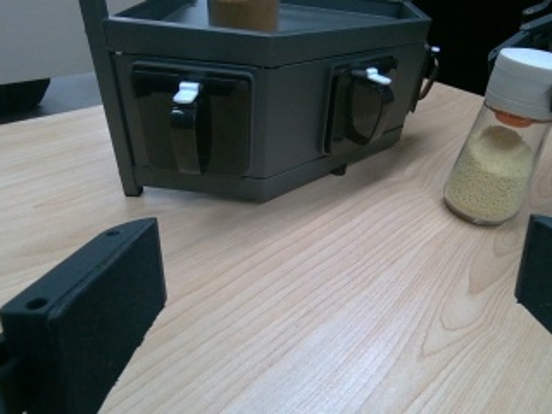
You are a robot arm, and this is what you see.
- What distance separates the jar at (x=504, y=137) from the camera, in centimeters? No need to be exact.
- The camera is 27 centimeters from the jar at (x=504, y=137).
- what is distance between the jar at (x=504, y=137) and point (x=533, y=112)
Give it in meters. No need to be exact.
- Estimated: 0.03 meters.
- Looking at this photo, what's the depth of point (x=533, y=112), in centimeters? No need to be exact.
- 25 centimeters from the camera.
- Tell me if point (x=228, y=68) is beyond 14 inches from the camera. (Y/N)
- N
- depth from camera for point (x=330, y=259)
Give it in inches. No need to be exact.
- Around 10 inches.
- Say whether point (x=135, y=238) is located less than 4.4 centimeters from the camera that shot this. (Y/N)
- N
